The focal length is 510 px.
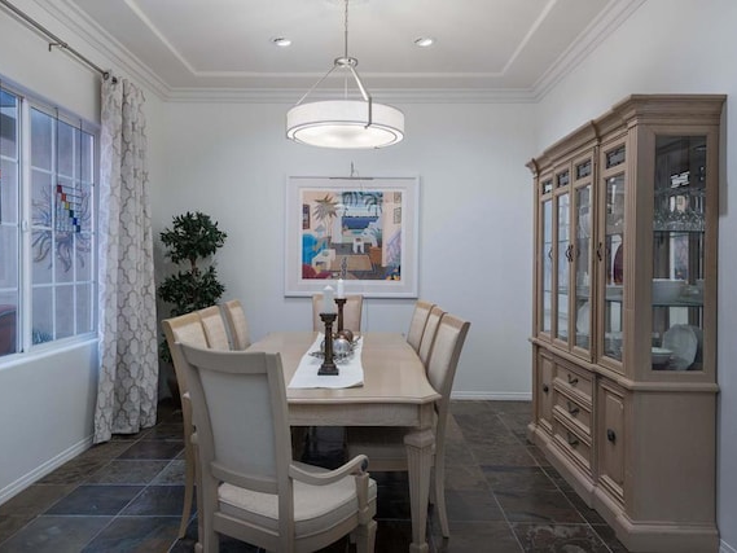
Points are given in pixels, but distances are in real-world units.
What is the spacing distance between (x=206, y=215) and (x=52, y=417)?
2078 millimetres

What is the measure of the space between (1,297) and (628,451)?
332cm

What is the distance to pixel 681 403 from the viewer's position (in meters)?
2.25

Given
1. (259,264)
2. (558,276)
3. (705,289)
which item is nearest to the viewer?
(705,289)

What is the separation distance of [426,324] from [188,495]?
1.57 m

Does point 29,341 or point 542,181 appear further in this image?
point 542,181

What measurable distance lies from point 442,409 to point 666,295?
1125 mm

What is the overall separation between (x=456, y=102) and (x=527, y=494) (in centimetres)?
332

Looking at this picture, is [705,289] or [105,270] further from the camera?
[105,270]

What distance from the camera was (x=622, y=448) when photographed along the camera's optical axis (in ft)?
7.88

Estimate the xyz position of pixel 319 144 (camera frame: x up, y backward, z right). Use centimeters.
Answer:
(80, -309, -30)

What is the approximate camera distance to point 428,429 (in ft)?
6.83

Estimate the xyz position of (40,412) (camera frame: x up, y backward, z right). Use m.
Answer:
(-0.79, -2.96, -1.91)

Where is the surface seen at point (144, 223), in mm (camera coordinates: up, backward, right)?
(408, -3921, -1723)

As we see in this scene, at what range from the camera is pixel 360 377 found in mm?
2318

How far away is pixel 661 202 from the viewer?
231 centimetres

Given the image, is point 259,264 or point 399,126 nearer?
point 399,126

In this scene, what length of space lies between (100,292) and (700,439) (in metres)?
3.57

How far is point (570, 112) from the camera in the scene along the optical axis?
395cm

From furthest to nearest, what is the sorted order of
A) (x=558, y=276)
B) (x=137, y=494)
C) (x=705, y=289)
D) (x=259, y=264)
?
1. (x=259, y=264)
2. (x=558, y=276)
3. (x=137, y=494)
4. (x=705, y=289)

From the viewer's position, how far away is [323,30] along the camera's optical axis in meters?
3.48

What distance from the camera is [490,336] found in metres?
4.74

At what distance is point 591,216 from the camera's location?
276 centimetres
